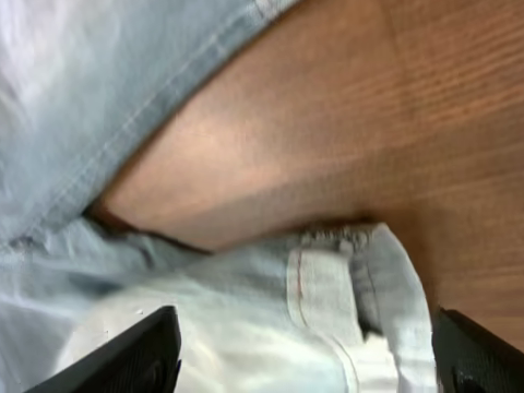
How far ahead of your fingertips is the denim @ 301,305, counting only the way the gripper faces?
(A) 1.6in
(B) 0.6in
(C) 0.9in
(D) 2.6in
D
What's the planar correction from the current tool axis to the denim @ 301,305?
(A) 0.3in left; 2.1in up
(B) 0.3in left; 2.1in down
B
